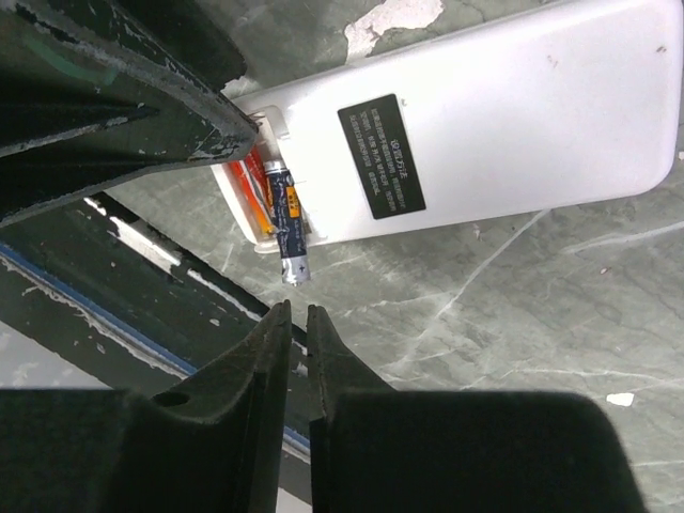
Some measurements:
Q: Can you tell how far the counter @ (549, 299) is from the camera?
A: 177 mm
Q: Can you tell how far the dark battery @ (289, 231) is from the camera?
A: 154 mm
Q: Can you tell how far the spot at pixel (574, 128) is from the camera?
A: 123 mm
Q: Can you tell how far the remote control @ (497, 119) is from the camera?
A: 125 mm
